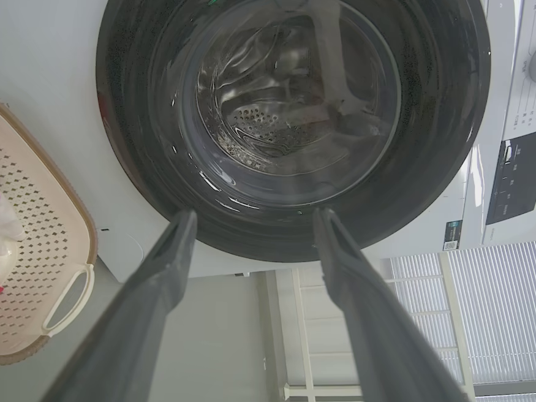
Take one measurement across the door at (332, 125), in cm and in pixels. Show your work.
Real size ≈ 49.1 cm
Opposite edges: (104, 125), (479, 125)
Size in the image = 479 - 104 = 375 px
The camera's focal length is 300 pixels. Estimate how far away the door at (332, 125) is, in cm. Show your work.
Depth = focal length × real size / size in the image = 300 × 49.1 / 375 = 39.3 cm
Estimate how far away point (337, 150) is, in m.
0.46
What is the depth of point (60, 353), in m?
0.55
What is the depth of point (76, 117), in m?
0.45
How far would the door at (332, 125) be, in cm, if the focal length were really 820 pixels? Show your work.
Depth = focal length × real size / size in the image = 820 × 49.1 / 375 = 107.4 cm
